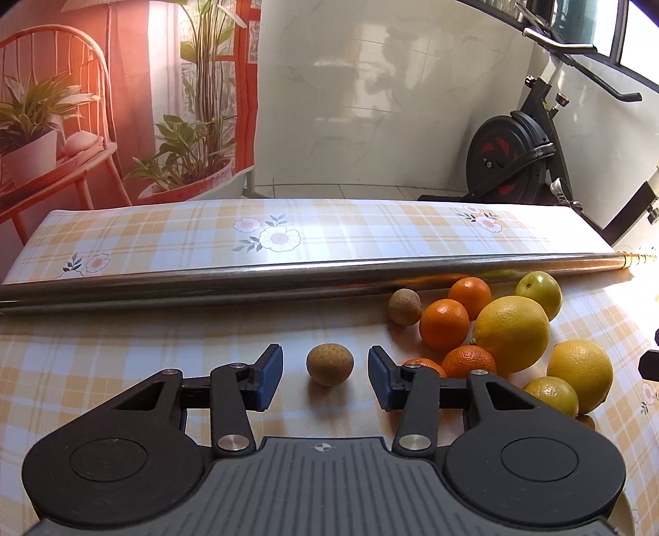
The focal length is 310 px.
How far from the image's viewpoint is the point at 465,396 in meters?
0.087

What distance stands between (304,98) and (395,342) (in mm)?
1146

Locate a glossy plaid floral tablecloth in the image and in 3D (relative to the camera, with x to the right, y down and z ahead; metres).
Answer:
[165,330], at (-0.112, 0.036, 0.195)

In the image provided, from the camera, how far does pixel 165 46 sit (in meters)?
0.508

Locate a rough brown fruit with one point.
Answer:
[330,364]

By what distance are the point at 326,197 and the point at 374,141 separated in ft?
1.121

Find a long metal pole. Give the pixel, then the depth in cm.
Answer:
(288, 274), 21.3 cm

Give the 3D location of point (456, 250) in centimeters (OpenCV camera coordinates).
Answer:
(13.9, -3.0, 30.3)

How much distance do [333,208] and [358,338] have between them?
0.569ft

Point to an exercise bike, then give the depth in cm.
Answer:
[519,153], 93.9 cm

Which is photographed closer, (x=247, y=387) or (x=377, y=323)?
(x=247, y=387)

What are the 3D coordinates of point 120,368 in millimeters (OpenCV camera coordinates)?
(-136, 60, 167)

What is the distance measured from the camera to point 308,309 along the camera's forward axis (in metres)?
0.224

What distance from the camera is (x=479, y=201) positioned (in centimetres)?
120.4

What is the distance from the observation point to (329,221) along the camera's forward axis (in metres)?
0.313

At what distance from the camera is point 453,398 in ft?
0.295

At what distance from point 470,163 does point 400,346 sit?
133.2cm

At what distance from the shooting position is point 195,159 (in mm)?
789

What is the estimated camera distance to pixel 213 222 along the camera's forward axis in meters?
0.294

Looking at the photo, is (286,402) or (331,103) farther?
(331,103)
